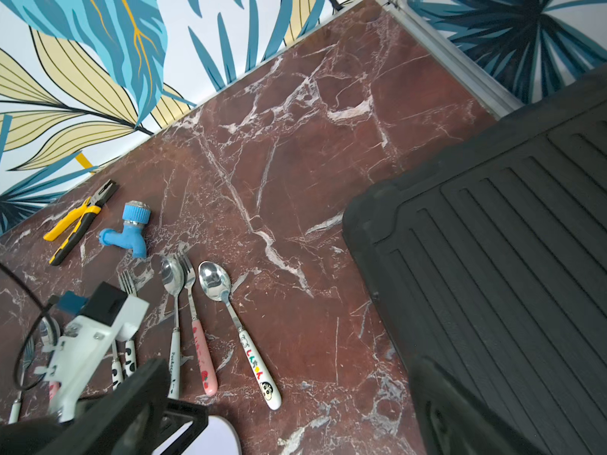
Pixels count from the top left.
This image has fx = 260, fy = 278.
- the point at (227, 140) distance from lens: 423 millimetres.
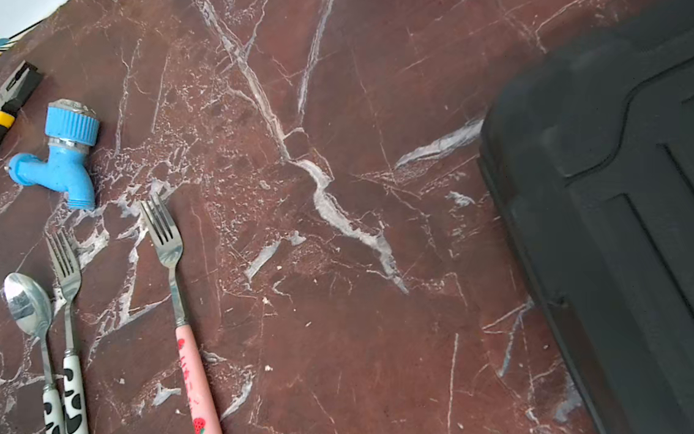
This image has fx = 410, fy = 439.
- the point at (649, 420) distance from lens: 129 millimetres.
